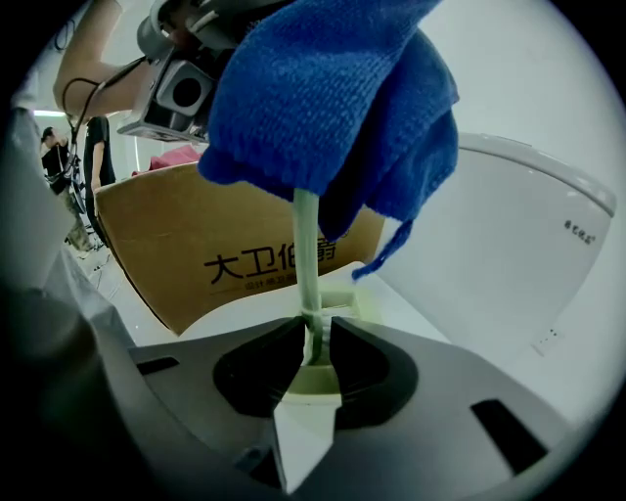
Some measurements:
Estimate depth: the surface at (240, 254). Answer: 326 mm
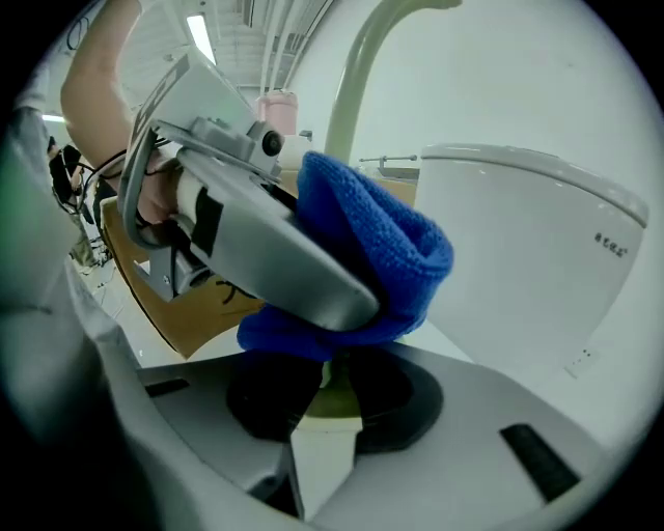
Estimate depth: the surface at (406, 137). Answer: 450 mm
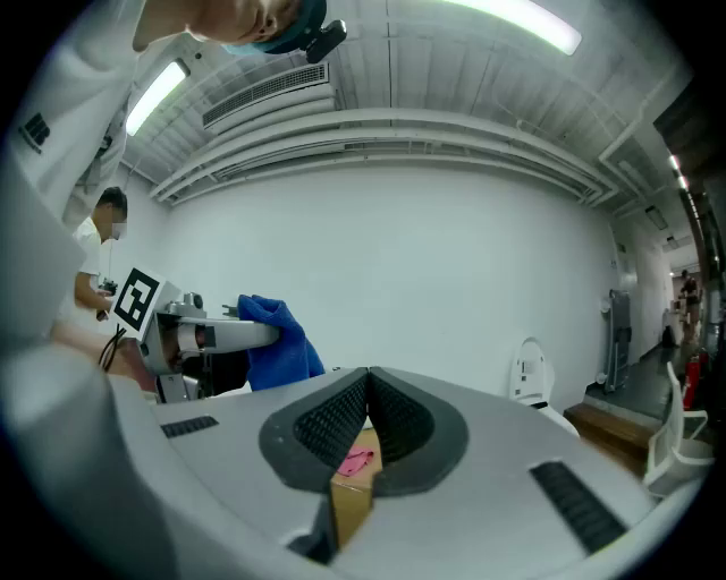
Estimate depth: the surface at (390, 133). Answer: 1075 mm
